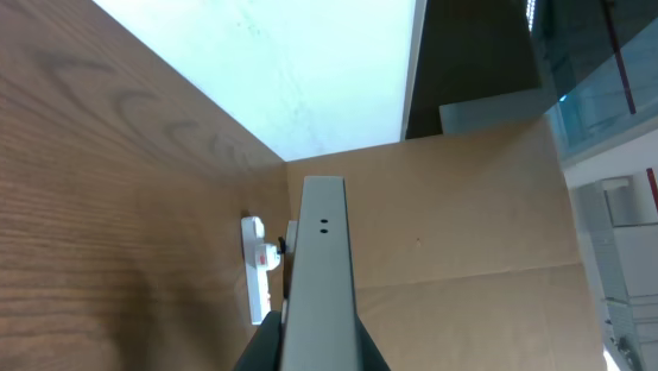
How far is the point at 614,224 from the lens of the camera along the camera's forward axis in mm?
2929

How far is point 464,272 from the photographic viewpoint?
106.5cm

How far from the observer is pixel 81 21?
1.263 feet

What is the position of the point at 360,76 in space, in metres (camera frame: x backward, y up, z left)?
(-0.696, 0.193, -0.055)

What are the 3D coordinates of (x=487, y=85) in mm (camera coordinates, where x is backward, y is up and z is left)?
(-1156, 294, -464)

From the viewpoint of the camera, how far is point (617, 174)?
9.424 ft

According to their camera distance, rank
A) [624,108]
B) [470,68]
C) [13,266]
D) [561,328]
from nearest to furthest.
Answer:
[13,266]
[561,328]
[470,68]
[624,108]

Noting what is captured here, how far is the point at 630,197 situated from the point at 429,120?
8.483 feet

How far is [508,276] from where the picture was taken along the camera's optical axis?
3.416 feet

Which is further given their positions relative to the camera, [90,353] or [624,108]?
[624,108]

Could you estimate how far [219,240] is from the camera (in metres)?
0.64

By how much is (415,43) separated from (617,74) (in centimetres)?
305.0

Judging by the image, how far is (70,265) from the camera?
323mm

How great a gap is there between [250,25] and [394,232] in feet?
2.52

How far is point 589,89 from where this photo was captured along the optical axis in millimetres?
3159

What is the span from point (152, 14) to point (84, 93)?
0.448 ft

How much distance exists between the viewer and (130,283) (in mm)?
397

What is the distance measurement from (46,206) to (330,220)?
309 mm

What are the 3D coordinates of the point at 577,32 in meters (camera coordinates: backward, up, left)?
(-2.961, 1.138, -1.854)

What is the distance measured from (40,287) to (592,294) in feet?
3.79

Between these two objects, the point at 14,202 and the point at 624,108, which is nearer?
the point at 14,202

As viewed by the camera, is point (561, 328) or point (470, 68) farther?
point (470, 68)

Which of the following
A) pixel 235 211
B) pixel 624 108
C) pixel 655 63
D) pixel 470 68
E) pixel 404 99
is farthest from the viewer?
pixel 624 108
